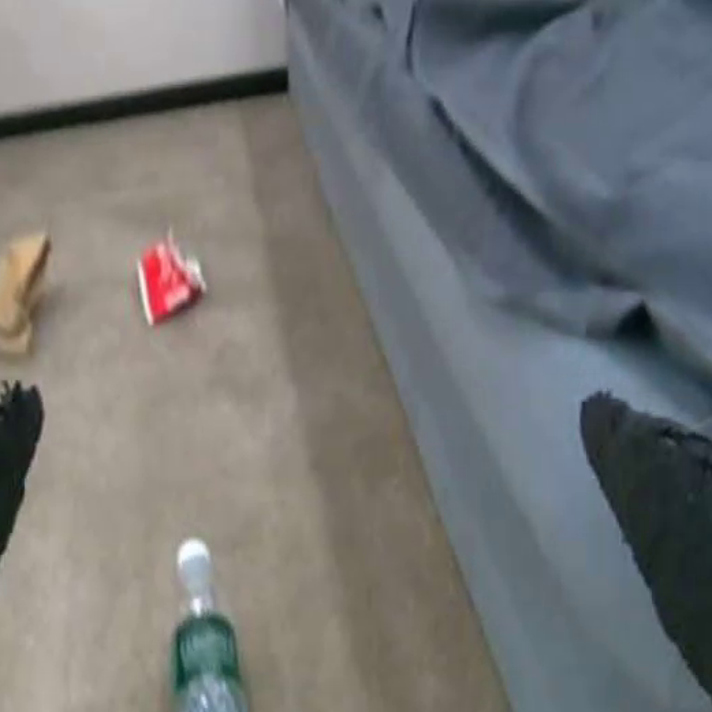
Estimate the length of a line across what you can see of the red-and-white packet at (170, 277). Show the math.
True span: about 10.0 cm
Endpoints: (140, 288), (200, 268)
Span in pixels = sqrt((200 - 140)^2 + (288 - 268)^2) = 63 px
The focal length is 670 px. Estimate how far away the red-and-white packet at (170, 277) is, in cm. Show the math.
Distance from the camera = focal length * true span / span in pixels = 670 * 10.0 / 63 = 106.3 cm
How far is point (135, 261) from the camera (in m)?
1.174
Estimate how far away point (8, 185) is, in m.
1.477
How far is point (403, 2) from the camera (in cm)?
69.9
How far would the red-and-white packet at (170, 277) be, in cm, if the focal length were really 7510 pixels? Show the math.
Distance from the camera = focal length * true span / span in pixels = 7510 * 10.0 / 63 = 1192.1 cm
